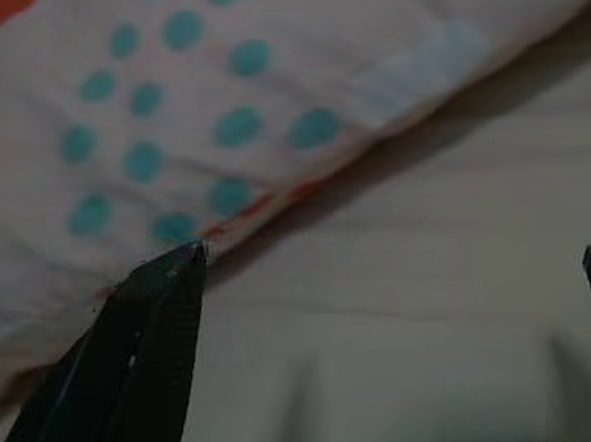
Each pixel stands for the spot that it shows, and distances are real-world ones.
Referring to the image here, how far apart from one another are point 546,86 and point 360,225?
0.281 ft

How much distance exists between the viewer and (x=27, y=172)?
0.23m

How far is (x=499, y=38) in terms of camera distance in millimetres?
197

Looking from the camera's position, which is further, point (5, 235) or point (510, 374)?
point (5, 235)

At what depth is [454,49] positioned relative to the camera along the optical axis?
19.8 cm

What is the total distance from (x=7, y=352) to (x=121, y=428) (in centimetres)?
18.7

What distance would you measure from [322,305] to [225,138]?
6.5 centimetres

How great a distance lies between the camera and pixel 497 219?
0.649 ft

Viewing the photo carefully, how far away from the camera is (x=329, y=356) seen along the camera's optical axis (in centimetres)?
19.9

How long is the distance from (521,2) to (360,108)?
0.200 feet

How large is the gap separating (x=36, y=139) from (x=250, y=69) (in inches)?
3.25

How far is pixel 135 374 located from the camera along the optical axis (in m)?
0.08

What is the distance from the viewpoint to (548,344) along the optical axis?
0.17m

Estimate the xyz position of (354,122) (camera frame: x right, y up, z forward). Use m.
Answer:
(0.020, 0.033, 0.210)

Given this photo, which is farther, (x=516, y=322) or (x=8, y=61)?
(x=8, y=61)

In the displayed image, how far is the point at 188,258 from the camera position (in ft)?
0.34

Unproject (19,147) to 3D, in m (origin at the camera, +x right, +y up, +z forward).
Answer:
(-0.098, 0.026, 0.231)

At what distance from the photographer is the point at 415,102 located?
0.679 ft

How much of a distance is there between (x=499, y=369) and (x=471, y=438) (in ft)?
0.06

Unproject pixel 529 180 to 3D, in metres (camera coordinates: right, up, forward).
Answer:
(0.076, 0.013, 0.201)
